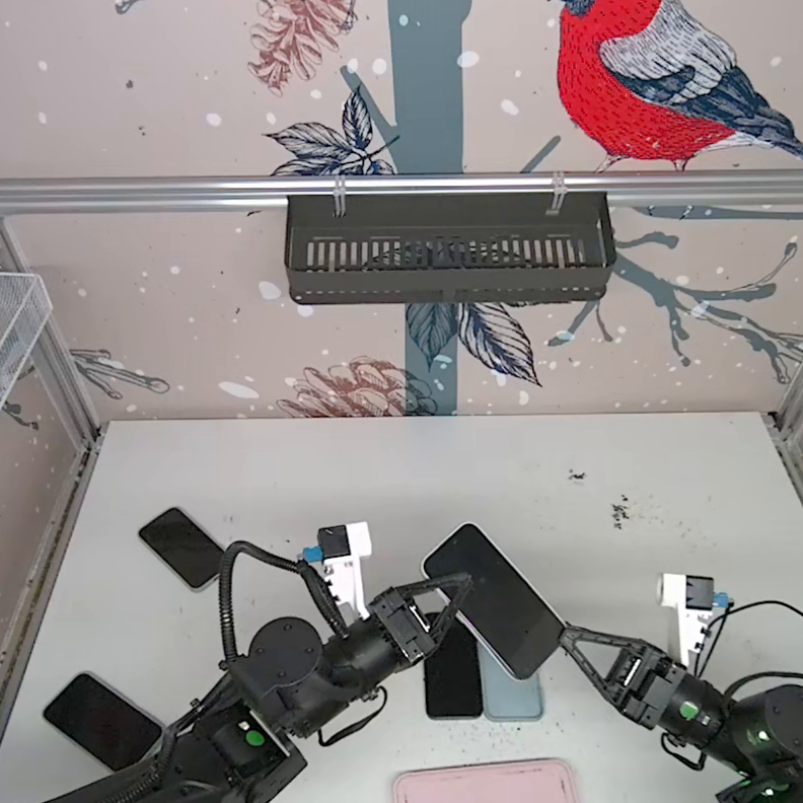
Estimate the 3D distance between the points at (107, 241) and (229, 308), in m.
0.189
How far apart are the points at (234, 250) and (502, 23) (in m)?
0.451
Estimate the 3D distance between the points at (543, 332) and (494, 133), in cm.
32.8
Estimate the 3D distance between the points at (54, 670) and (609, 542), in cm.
79.1
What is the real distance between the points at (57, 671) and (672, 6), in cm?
109.7
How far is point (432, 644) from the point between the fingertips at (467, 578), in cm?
8.0
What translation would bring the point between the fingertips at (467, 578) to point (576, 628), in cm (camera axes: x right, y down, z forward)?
10.4, 4.8, 0.8
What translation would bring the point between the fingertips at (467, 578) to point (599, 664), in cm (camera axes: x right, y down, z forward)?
12.8, 8.4, 1.2
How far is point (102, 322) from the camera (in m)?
1.149
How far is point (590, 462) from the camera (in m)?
1.204
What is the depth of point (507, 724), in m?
0.907
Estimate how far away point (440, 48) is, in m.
0.875
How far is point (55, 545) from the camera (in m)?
1.161
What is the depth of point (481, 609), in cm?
70.0
